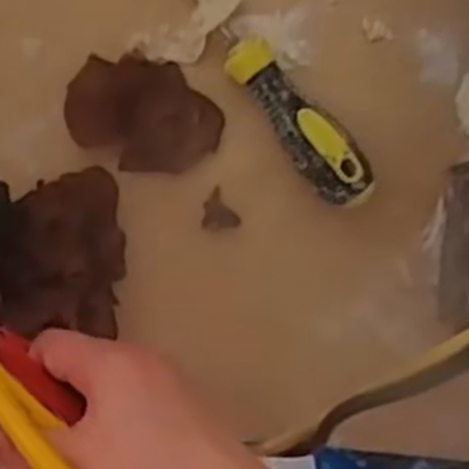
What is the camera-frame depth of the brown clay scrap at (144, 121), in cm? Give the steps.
Opposite edges: (63, 113), (223, 113)
Physical size parallel to the image plane ≈ 8.5 cm
Size in pixels = 223 - 63 = 160 px
Focal length ≈ 980 px
Distance = focal length · physical size / size in pixels = 980 · 8.5 / 160 = 52.1 cm
